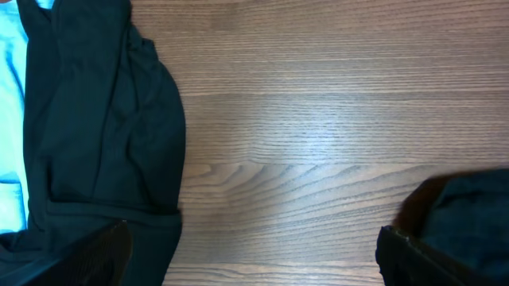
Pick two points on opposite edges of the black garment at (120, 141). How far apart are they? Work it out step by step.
Actual span: about 18.8 cm
Edge pixels: (23, 134), (184, 146)
Apparent span = sqrt((184 - 23)^2 + (146 - 134)^2) = 161 px
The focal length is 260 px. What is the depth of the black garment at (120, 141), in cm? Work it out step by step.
Depth = focal length * actual span / apparent span = 260 * 18.8 / 161 = 30.4 cm
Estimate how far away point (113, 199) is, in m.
0.30
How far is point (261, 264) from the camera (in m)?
0.32
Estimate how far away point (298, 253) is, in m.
0.32
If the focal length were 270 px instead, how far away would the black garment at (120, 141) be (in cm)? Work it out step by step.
Depth = focal length * actual span / apparent span = 270 * 18.8 / 161 = 31.5 cm
